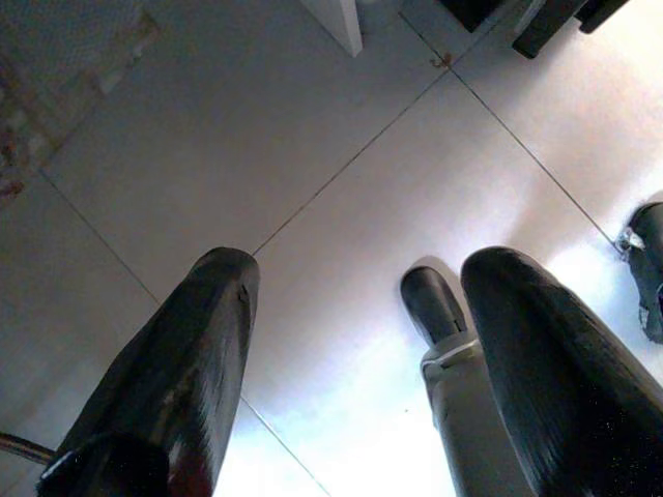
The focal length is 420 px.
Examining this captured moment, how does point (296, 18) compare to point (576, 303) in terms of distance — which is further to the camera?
point (296, 18)

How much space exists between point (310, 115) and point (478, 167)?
0.251 metres

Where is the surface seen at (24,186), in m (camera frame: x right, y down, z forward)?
(-0.509, -0.100, 0.689)

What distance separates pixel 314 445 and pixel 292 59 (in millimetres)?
588

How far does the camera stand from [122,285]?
683 millimetres

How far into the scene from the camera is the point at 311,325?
0.642m

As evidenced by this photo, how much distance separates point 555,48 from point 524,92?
69 millimetres

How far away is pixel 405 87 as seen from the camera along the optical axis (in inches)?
23.52

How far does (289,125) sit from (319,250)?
0.617 ft

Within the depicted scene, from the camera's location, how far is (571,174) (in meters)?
0.576

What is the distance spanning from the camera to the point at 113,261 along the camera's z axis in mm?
681

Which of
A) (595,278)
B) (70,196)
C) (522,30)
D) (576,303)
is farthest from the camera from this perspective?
(70,196)

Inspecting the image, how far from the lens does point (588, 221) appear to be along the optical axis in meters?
0.578

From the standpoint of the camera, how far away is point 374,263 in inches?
24.47

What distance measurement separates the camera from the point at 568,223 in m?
0.582

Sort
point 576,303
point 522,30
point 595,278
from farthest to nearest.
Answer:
point 595,278, point 522,30, point 576,303

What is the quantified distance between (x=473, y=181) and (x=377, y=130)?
154mm

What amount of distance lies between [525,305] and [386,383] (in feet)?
1.947

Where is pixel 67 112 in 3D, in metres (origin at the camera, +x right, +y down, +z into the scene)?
(-0.424, -0.215, 0.667)

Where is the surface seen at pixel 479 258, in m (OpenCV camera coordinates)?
(0.034, 0.003, 0.101)

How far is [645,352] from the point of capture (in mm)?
583

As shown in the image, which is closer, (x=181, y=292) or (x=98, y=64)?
(x=181, y=292)

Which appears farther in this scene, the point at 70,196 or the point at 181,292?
the point at 70,196
